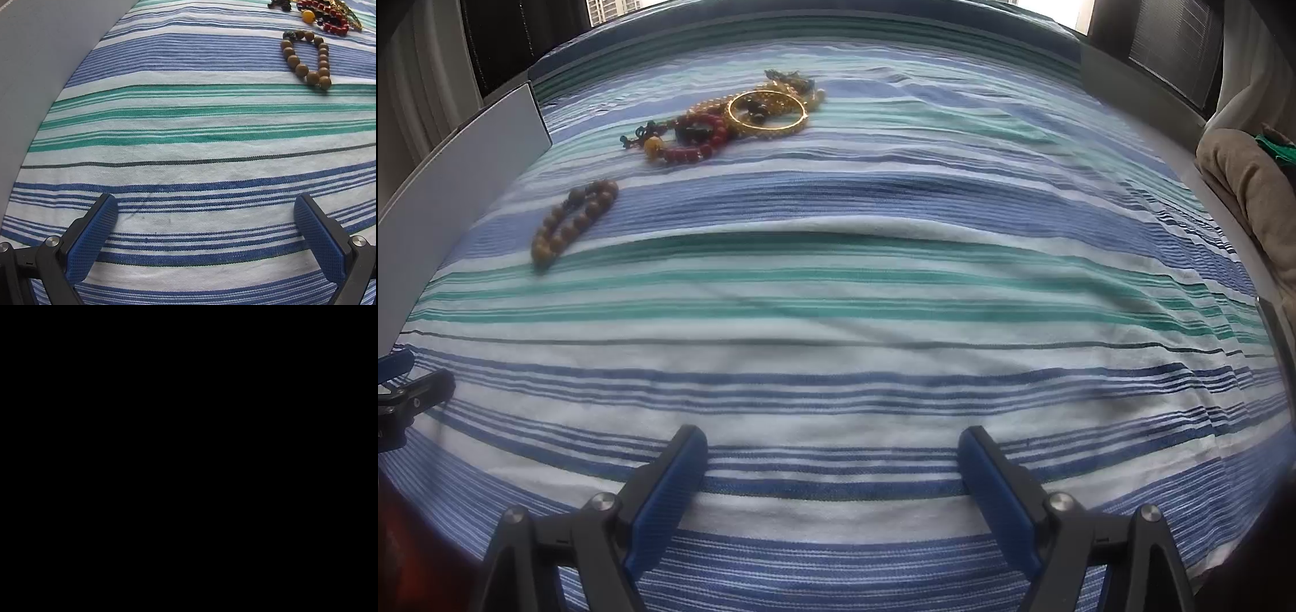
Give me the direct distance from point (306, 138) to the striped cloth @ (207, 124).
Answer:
~2.7 in
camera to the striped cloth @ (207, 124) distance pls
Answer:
~5.3 in
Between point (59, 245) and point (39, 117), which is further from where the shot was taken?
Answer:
point (39, 117)
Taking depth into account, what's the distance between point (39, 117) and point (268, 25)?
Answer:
~9.6 in
